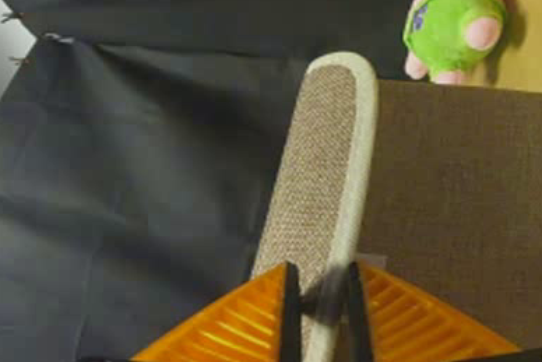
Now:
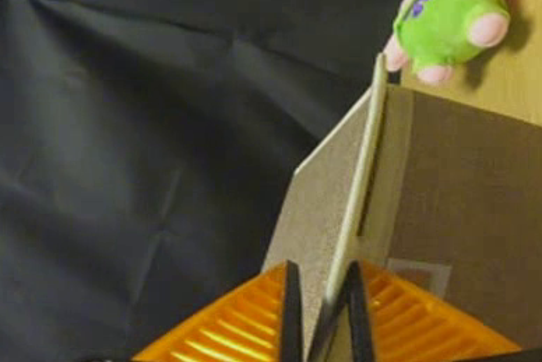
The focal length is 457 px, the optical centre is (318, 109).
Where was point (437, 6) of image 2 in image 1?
[434, 17]
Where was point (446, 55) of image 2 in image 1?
[455, 60]
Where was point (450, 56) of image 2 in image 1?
[459, 61]
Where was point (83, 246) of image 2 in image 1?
[180, 264]
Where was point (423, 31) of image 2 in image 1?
[428, 41]
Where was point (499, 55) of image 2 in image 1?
[506, 53]
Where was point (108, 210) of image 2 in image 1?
[199, 229]
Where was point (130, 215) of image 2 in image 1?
[220, 231]
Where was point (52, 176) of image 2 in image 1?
[144, 205]
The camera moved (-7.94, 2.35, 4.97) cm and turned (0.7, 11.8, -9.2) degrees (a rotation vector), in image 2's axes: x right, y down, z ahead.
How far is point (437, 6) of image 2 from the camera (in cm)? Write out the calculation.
Same point in image 1: (434, 17)
Lens distortion: too large to triangulate
Depth by eye ≈ 42.9 cm
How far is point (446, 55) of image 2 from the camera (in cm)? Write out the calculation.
Same point in image 1: (455, 60)
Lens distortion: too large to triangulate
Depth by eye ≈ 45.0 cm
